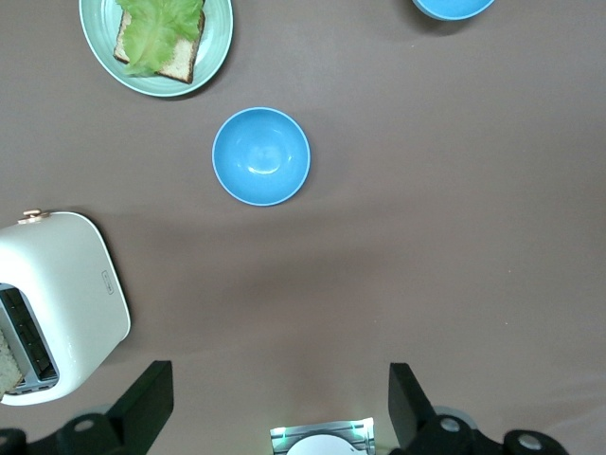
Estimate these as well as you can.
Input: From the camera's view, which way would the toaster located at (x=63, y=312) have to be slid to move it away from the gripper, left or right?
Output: left
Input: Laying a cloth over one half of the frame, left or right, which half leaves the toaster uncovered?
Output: right
